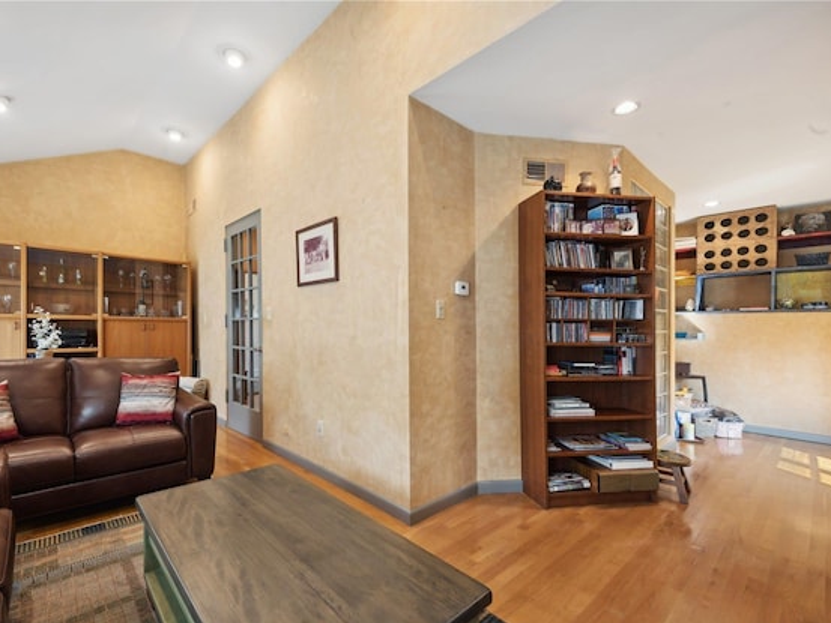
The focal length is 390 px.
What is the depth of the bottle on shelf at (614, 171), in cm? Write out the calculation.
Opposite edges: (615, 148), (615, 195)
Real size ~ 33.9 cm
Size in the image = 195 - 148 = 47 px
Distance from the camera = focal length * real size / size in the image = 390 * 33.9 / 47 = 281.3 cm
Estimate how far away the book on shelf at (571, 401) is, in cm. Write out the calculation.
Opposite edges: (547, 401), (589, 402)
Real size ~ 28.9 cm
Size in the image = sqrt((589 - 547)**2 + (402 - 401)**2) = 42 px
Distance from the camera = focal length * real size / size in the image = 390 * 28.9 / 42 = 268.4 cm
